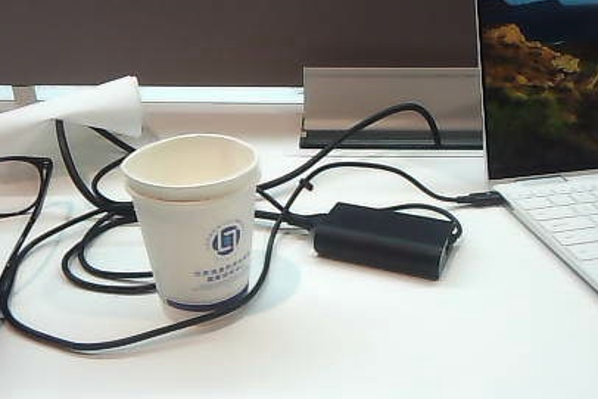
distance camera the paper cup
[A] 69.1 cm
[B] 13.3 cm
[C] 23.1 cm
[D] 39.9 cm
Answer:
[D] 39.9 cm
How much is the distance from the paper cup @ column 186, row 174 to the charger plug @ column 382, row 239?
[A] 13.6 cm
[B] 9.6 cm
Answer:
[A] 13.6 cm
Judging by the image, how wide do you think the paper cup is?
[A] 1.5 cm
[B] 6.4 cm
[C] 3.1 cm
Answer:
[B] 6.4 cm
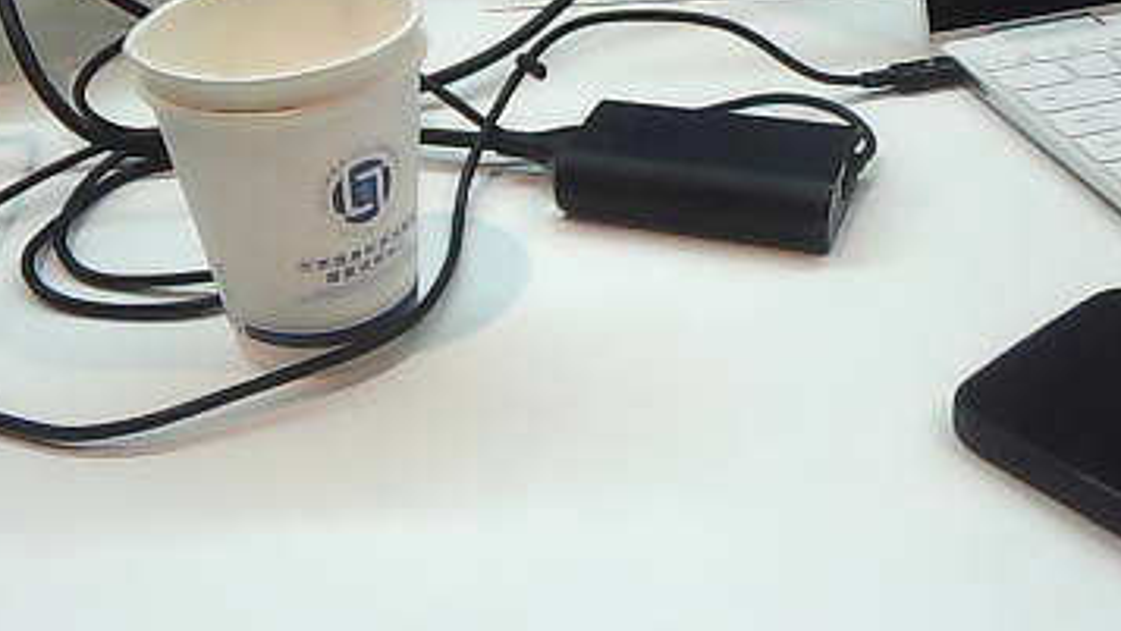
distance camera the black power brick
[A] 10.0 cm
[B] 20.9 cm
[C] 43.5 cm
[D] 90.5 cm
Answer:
[C] 43.5 cm
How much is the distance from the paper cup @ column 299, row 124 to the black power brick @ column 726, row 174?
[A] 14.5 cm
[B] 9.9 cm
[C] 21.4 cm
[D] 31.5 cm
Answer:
[A] 14.5 cm
